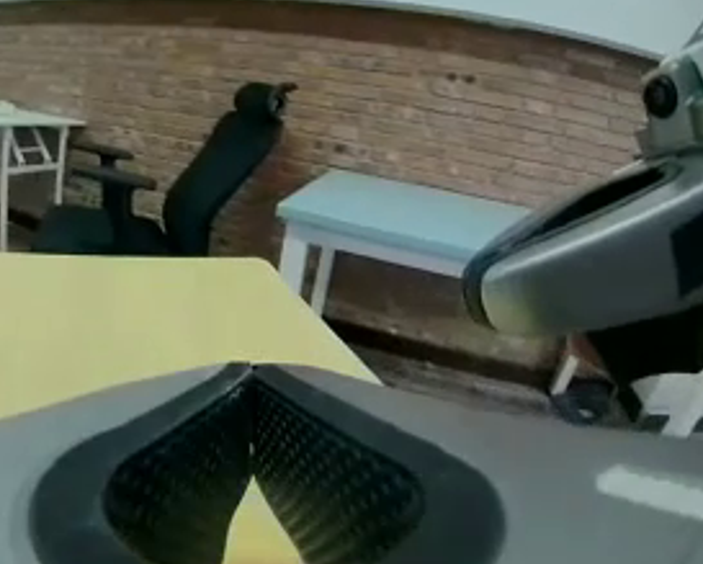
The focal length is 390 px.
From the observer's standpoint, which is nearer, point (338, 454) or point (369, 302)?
point (338, 454)

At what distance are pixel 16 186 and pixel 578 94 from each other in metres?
2.972

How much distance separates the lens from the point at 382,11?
1301mm

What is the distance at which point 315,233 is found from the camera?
2.760 ft

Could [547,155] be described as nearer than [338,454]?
No

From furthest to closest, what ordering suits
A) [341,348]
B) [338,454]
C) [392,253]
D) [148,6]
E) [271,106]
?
[148,6] > [271,106] > [392,253] > [341,348] > [338,454]

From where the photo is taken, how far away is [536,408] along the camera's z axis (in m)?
1.710

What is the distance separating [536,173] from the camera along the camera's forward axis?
4.883 ft

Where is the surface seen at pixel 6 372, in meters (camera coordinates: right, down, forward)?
(-0.255, 0.089, 0.231)

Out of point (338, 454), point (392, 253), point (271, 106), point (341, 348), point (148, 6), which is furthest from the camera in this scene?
point (148, 6)

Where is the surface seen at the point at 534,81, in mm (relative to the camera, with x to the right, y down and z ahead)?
(741, -716, 1359)

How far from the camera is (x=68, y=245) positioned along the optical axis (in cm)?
95.0

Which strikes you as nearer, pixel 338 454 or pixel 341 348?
pixel 338 454

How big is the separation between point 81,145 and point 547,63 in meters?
1.879

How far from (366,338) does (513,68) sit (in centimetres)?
126.8

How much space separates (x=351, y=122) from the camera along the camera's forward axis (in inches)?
58.21

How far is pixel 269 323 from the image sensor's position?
419 millimetres

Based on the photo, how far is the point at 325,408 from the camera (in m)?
0.092

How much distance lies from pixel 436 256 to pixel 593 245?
28.73 inches

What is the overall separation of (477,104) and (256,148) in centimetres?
88.0

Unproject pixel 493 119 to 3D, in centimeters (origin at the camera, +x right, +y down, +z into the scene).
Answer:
(57.1, -59.1, 142.8)

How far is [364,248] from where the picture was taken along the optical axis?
838 millimetres

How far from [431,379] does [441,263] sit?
3.425 feet
